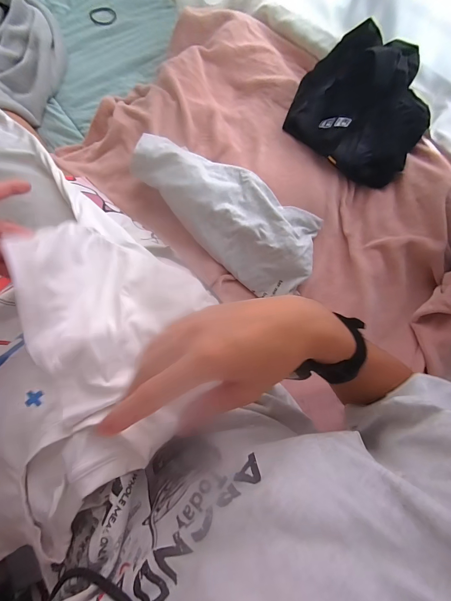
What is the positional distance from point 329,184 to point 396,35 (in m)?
0.332

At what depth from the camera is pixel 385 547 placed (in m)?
0.148

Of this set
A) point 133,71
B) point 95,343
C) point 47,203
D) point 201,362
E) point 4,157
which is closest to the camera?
point 201,362

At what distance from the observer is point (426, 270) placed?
0.485 meters

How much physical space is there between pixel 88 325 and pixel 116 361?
48 mm

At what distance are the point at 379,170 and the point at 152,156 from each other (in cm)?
39.9

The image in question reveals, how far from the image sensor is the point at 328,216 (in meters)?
0.542

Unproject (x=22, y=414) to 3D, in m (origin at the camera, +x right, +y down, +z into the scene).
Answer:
(-0.197, 0.110, 0.277)

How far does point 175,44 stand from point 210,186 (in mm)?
398

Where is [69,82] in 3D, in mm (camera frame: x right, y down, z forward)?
(-360, -503, 659)

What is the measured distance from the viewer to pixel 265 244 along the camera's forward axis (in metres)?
0.474

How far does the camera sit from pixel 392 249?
0.491m

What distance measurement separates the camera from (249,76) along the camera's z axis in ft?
1.912

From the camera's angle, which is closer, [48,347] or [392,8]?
[48,347]

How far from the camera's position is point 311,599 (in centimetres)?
14.0

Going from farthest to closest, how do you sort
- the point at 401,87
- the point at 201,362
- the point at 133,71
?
the point at 133,71 → the point at 401,87 → the point at 201,362

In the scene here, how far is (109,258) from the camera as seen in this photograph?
339mm

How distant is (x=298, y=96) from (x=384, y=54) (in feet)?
0.489

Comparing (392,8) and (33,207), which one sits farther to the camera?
(392,8)

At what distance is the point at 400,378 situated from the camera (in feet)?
1.049

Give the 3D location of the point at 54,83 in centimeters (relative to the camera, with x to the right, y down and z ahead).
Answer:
(-38.4, -49.0, 64.3)

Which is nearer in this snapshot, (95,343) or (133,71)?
(95,343)

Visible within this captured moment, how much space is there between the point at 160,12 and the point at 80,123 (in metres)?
0.390
